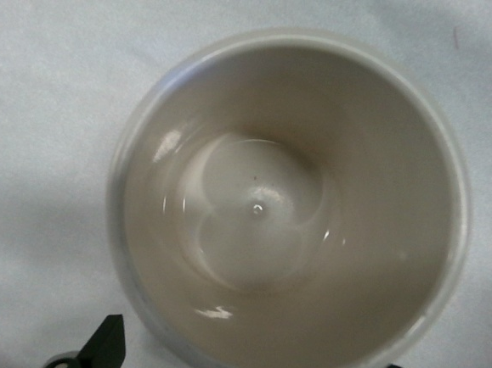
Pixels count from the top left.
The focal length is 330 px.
### How far off are the gripper fingertips from the cup near (289, 205)? Use cm. Number only.
7.4

